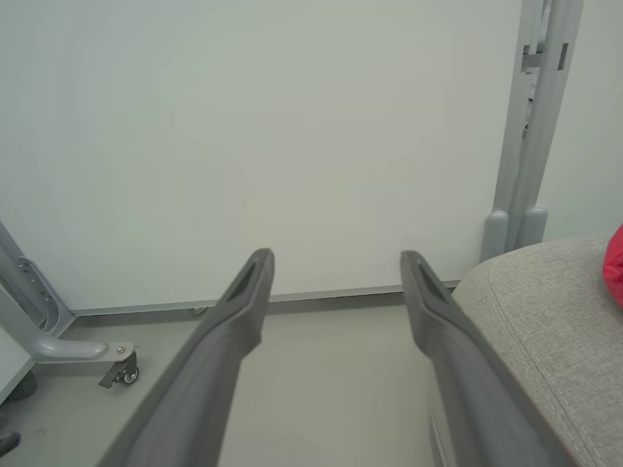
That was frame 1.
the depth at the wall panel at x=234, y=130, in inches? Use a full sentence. The wall panel at x=234, y=130 lies at roughly 19.7 inches from the camera.
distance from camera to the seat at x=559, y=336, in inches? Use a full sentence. Seen from the camera, the seat at x=559, y=336 lies at a depth of 8.5 inches.
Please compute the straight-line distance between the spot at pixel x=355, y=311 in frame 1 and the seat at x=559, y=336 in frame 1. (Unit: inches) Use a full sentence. The real-world distance between the spot at pixel x=355, y=311 in frame 1 and the seat at x=559, y=336 in frame 1 is approximately 19.9 inches.
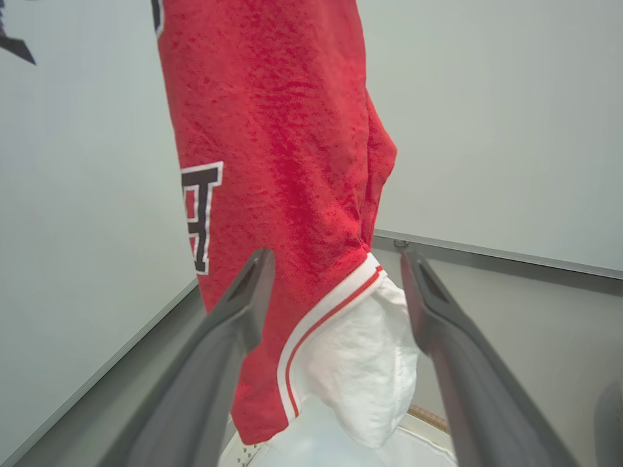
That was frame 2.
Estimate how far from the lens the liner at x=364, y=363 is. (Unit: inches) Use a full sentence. The range from the camera to the liner at x=364, y=363 is 8.2 inches.
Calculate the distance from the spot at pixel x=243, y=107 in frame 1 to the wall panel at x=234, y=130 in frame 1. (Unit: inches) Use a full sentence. A straight line from the spot at pixel x=243, y=107 in frame 1 to the wall panel at x=234, y=130 in frame 1 would be 1.5 inches long.
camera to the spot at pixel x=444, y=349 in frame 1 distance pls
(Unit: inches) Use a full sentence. The range from the camera to the spot at pixel x=444, y=349 in frame 1 is 2.8 inches.
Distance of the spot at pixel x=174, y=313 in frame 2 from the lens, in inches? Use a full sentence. The estimated depth of the spot at pixel x=174, y=313 in frame 2 from the camera is 29.6 inches.
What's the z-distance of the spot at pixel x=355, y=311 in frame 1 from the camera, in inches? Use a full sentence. Relative to the camera, the spot at pixel x=355, y=311 in frame 1 sits at a depth of 27.8 inches.
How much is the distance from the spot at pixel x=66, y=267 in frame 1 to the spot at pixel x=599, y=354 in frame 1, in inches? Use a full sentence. The distance separating the spot at pixel x=66, y=267 in frame 1 and the spot at pixel x=599, y=354 in frame 1 is roughly 33.3 inches.
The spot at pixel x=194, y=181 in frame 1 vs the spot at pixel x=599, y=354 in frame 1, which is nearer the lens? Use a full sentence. When the spot at pixel x=194, y=181 in frame 1 and the spot at pixel x=599, y=354 in frame 1 are compared by distance to the camera, the closer is the spot at pixel x=599, y=354 in frame 1.
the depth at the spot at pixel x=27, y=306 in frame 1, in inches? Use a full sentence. The spot at pixel x=27, y=306 in frame 1 is at a depth of 26.3 inches.
